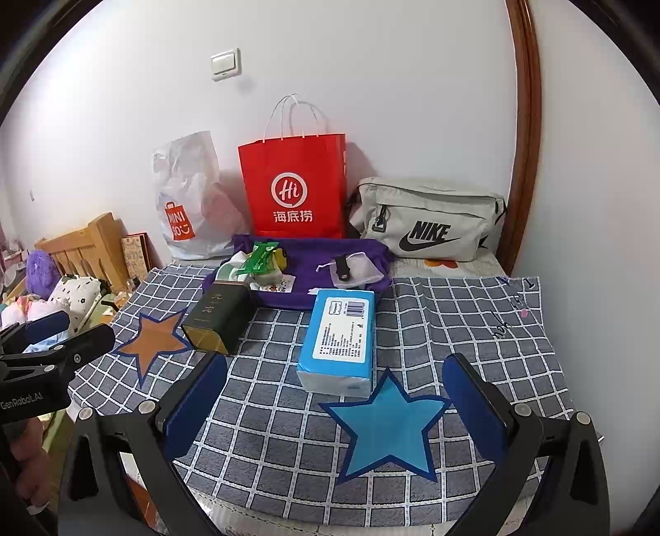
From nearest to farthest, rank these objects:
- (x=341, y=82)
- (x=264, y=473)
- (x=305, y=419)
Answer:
(x=264, y=473) < (x=305, y=419) < (x=341, y=82)

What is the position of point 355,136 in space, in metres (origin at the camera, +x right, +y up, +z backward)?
(0.051, 0.365, -0.565)

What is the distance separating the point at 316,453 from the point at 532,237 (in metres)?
0.717

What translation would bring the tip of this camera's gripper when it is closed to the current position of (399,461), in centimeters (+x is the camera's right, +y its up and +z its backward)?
(7.1, -16.8, -9.9)

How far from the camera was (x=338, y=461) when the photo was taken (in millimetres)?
239

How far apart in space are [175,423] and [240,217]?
62.2 centimetres

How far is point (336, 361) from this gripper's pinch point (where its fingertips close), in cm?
17.7

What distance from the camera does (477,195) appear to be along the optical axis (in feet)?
1.626

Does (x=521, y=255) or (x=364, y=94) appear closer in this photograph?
(x=364, y=94)

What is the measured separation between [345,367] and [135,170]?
37.89 inches

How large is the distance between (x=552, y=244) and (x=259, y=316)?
2.263 feet

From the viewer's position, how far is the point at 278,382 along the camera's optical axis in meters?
0.331

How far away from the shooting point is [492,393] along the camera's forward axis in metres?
0.071

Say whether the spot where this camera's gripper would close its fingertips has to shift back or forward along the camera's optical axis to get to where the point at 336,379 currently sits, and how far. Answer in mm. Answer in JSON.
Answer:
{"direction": "forward", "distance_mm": 158}

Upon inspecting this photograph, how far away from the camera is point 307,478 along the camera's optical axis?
22.1cm

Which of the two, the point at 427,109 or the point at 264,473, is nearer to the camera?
the point at 264,473

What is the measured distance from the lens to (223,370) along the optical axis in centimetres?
10.2

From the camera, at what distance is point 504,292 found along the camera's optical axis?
0.457 meters

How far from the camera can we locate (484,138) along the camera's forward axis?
0.514 m

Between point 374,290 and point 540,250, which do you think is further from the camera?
point 540,250

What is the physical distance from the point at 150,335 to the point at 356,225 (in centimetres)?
51.9

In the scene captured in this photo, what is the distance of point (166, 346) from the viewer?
1.245 feet

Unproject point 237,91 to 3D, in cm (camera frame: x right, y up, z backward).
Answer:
(-26.3, 50.9, -50.3)

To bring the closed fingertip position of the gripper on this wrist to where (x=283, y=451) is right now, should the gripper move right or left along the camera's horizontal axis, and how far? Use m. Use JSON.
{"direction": "left", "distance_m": 0.064}

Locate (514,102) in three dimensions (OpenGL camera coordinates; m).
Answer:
(0.487, 0.488, -0.429)

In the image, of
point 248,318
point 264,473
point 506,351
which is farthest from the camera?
point 248,318

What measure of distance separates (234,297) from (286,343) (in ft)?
0.375
